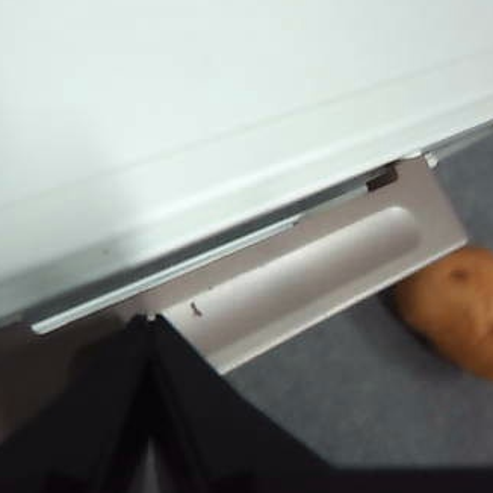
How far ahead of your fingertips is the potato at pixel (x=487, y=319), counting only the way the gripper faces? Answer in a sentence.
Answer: Ignoring sideways offset, the potato at pixel (x=487, y=319) is ahead of the fingertips along the approach axis by 21.2 cm.
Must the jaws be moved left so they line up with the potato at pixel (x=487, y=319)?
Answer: no
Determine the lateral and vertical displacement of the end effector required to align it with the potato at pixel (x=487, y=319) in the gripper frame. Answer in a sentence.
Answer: Aligning the claw with the potato at pixel (x=487, y=319) in the gripper's frame takes 17.7 cm to the right and 11.4 cm down.
